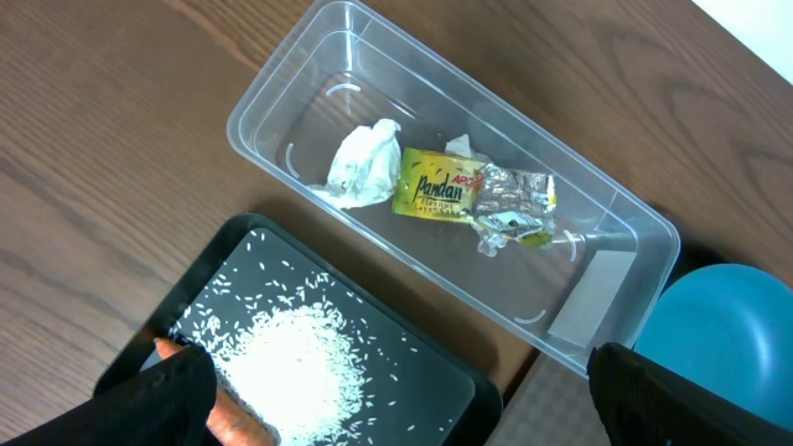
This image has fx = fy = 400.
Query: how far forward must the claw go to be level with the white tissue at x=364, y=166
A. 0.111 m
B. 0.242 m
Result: B. 0.242 m
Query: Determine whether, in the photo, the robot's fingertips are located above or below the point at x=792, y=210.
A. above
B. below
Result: B. below
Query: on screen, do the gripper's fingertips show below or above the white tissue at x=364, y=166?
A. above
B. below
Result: B. below
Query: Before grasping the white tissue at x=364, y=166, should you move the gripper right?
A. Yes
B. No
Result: B. No
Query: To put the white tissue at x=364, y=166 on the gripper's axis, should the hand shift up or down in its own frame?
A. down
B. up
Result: A. down
